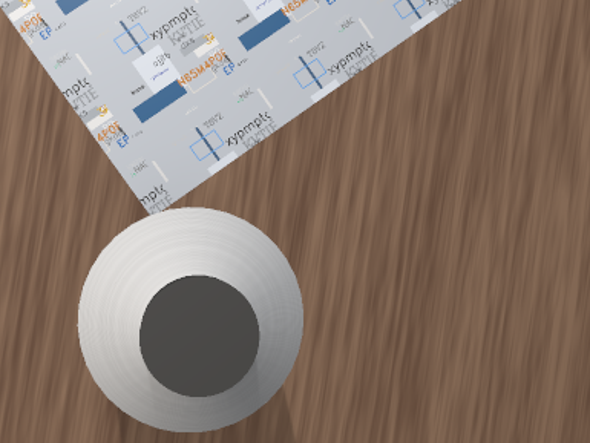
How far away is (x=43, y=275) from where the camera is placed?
352mm

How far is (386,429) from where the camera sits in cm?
37.4

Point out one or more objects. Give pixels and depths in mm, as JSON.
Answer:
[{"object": "bottle", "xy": [190, 319], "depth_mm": 204}]

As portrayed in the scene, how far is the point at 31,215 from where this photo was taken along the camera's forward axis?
351 millimetres

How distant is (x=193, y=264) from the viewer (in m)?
0.23

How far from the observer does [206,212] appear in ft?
0.83

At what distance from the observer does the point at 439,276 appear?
1.246 ft
